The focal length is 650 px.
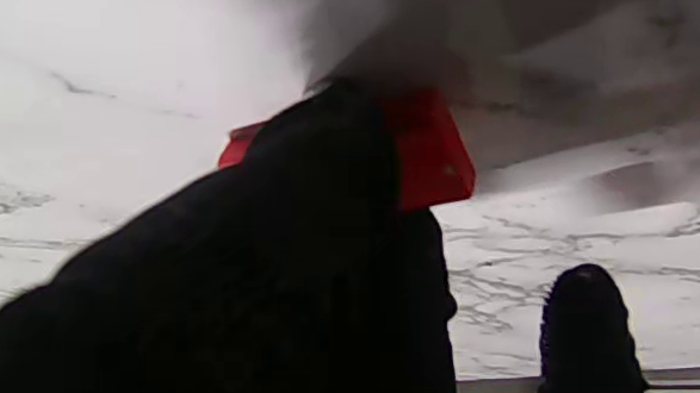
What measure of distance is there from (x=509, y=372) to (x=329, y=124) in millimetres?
391

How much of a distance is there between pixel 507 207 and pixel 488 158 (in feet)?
0.098

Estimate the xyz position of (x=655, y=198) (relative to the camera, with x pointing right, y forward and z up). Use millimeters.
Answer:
(70, 144, 0)

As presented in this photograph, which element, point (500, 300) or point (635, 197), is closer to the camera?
point (635, 197)

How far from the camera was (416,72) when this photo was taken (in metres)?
0.100

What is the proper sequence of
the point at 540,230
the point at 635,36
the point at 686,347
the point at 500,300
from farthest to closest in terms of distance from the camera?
the point at 686,347, the point at 500,300, the point at 540,230, the point at 635,36

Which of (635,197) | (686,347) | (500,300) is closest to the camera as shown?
(635,197)

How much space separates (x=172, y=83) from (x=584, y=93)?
66 mm

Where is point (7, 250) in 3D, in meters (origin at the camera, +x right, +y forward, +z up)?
(-0.101, 0.199, -0.016)

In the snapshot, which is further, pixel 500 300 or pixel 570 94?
pixel 500 300

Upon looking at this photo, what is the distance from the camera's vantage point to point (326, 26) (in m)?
0.090

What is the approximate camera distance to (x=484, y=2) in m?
0.084

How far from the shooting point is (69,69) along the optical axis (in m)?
0.104

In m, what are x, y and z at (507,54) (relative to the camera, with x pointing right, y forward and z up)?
(0.023, 0.094, 0.021)

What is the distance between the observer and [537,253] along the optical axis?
0.187 metres

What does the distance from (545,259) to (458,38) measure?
0.385ft

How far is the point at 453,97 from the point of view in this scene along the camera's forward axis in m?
0.106

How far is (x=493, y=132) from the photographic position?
0.384 feet

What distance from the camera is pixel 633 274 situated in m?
0.207

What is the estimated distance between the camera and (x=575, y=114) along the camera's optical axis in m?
0.110

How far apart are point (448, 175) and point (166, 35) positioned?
0.049 m

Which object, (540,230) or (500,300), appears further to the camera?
(500,300)

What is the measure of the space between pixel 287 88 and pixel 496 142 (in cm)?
4.1
